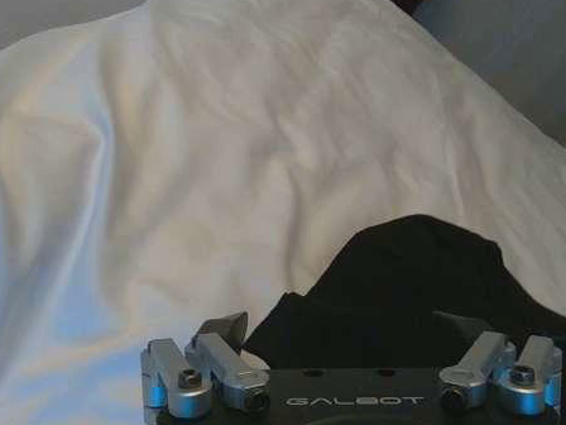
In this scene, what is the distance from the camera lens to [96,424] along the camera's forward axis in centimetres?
20.7

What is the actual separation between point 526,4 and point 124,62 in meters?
3.344

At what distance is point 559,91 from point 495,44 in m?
0.559

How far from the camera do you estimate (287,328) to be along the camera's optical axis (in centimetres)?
27.7

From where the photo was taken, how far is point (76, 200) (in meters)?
0.275

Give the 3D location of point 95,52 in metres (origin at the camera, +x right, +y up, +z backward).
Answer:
(-0.140, 0.119, -0.380)

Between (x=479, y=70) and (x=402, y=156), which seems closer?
(x=402, y=156)

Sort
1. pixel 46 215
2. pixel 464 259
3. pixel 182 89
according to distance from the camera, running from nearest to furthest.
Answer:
pixel 46 215 < pixel 182 89 < pixel 464 259

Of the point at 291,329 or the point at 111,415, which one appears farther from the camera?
the point at 291,329

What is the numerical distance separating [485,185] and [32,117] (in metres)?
0.594

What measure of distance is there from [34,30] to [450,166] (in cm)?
58.7

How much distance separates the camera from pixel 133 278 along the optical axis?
263 mm

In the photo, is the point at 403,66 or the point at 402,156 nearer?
the point at 402,156

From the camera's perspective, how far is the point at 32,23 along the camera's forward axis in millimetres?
708

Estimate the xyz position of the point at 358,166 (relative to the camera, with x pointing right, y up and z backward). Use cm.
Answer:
(7.3, 4.4, -48.0)

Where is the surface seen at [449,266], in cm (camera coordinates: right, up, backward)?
(14.4, -4.7, -42.5)

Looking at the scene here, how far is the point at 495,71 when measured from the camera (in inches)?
129.56

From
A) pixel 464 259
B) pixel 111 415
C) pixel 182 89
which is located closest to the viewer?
pixel 111 415

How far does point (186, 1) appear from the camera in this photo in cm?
60.6

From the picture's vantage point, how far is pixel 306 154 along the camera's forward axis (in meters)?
0.440

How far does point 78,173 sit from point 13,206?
0.048m

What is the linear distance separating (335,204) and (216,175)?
10.9cm

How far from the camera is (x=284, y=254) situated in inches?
12.72
